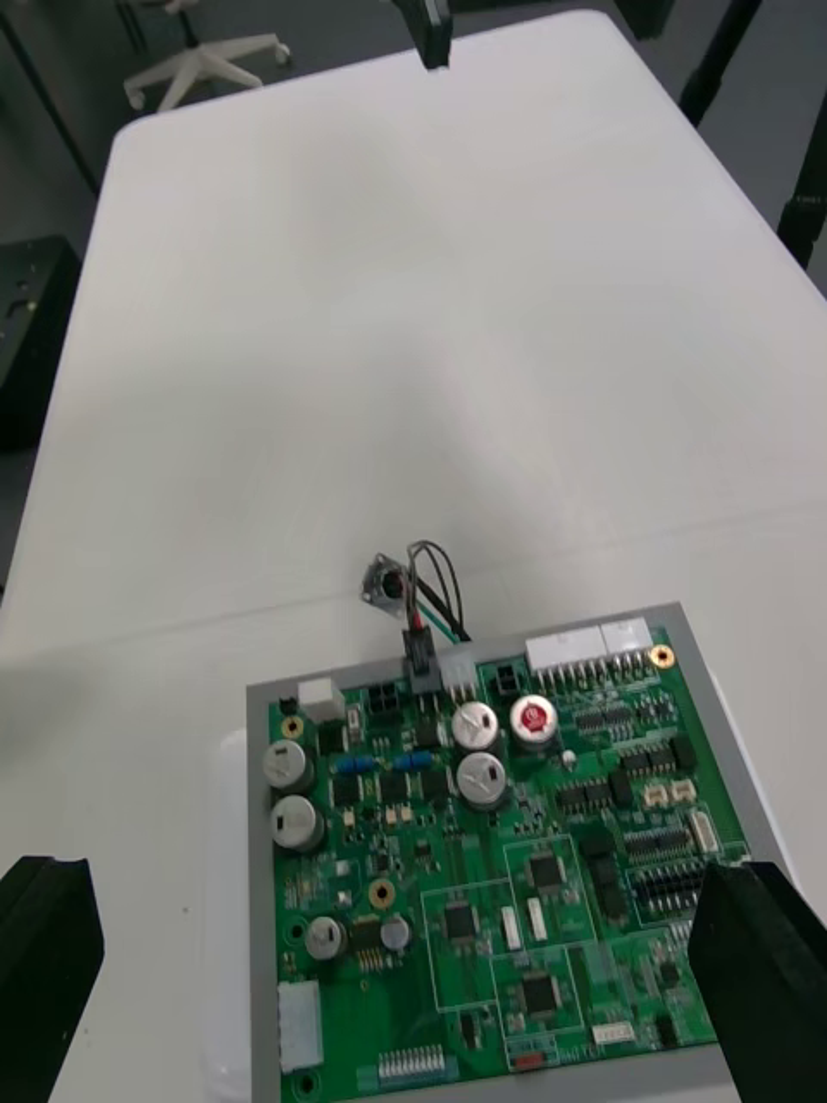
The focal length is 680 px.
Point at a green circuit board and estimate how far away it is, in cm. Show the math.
Location: (576, 914)
Edge pixels: (276, 899), (739, 826)
Size in pixels = sqrt((739 - 276)**2 + (899 - 826)**2) = 469 px
Real size ~ 17.2 cm
Depth = focal length * real size / size in pixels = 680 * 17.2 / 469 = 24.9 cm
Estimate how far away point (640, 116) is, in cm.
77.6
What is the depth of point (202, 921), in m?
0.385
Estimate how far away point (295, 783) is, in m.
0.265
